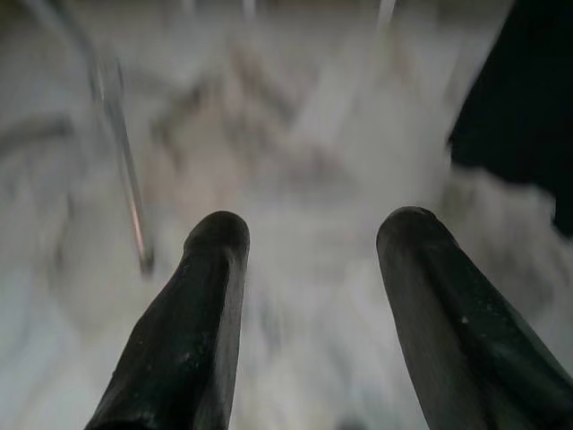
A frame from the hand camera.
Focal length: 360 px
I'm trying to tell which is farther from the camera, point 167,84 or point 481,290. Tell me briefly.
I think point 167,84.

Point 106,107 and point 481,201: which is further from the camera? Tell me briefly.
I'd go with point 481,201.

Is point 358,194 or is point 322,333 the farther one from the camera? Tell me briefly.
The more distant is point 358,194.

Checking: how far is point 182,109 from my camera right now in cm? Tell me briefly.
Maybe 84.2 cm.

